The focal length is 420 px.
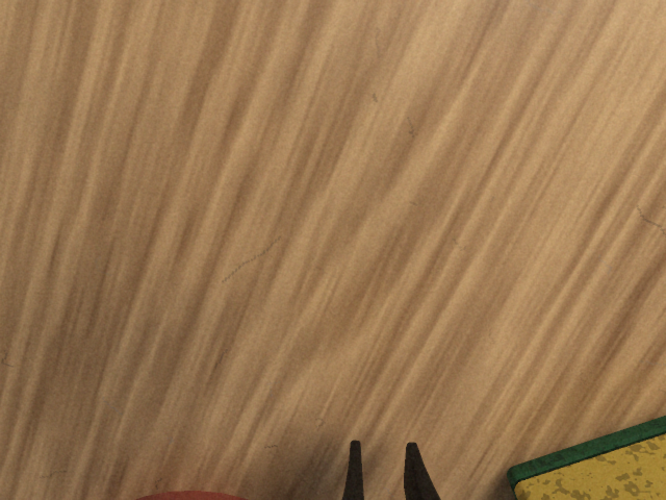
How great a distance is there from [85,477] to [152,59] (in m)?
0.148

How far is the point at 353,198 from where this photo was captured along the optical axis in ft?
0.424

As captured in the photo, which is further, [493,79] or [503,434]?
[503,434]

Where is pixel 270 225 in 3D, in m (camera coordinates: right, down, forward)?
(-0.019, -0.008, 0.132)

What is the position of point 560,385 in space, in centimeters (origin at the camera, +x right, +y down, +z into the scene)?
(7.8, 4.7, 14.7)

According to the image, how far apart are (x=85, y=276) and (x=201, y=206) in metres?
0.045

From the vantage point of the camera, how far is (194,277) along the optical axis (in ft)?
0.446

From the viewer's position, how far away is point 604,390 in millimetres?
147

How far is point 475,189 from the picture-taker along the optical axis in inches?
5.06

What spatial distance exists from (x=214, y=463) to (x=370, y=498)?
0.195 ft

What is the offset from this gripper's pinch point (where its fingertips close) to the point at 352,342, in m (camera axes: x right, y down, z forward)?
(-0.009, -0.037, 0.006)

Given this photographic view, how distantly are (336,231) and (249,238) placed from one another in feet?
0.090

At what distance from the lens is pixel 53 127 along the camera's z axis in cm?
12.4

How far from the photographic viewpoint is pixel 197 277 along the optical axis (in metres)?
0.136

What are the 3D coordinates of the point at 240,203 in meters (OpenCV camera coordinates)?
(-0.028, -0.014, 0.130)

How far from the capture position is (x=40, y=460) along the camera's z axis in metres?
0.155

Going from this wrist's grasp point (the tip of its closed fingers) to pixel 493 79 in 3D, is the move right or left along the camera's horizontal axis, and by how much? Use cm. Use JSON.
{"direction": "right", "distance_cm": 3.0}

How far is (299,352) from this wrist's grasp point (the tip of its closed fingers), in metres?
0.044

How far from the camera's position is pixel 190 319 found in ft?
0.459

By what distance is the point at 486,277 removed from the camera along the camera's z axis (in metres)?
0.136

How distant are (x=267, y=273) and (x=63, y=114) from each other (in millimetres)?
75

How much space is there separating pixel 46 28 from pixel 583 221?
165 millimetres
